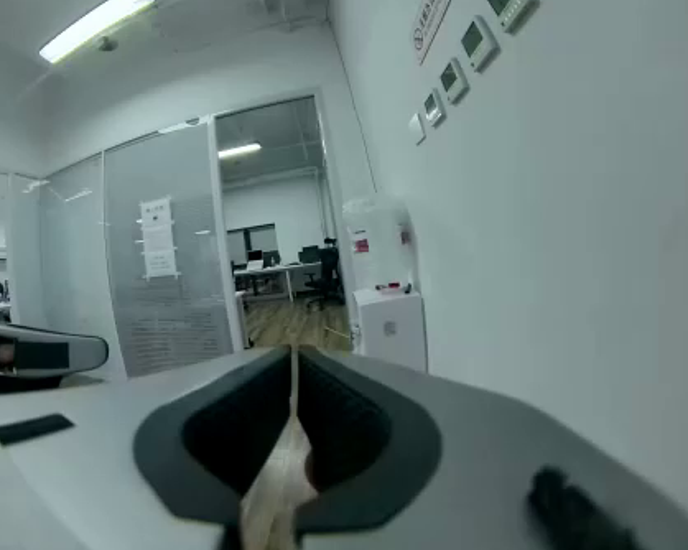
what depth is the spot at (178, 129) at
(in m) Reply in plain English.
The camera sees the spot at (178, 129) at a depth of 1.61 meters.
Determine whether the spot at (290, 63) is positioned at a distance of less than 1 meter from the camera. (Y/N)
N.
How far is the spot at (255, 13) from where the picture was taken? (in m) Reply in plain English.
The z-distance from the camera to the spot at (255, 13) is 1.47 meters.
i need the depth for the spot at (328, 13)
(in m) Reply in plain English.
From the lens, the spot at (328, 13) is about 1.49 meters away.
I want to know how far the spot at (96, 73) is from the spot at (290, 63). (in m) Reply in plain English.
The spot at (290, 63) lies at a distance from the spot at (96, 73) of about 2.53 meters.
Work out whether the spot at (435, 23) or the spot at (96, 73) is the more distant one. Reply in plain English.
Measured from the camera, the farther of the spot at (435, 23) and the spot at (96, 73) is the spot at (96, 73).
Is the spot at (400, 65) more distant from the camera than 1.4 meters? (Y/N)
N.
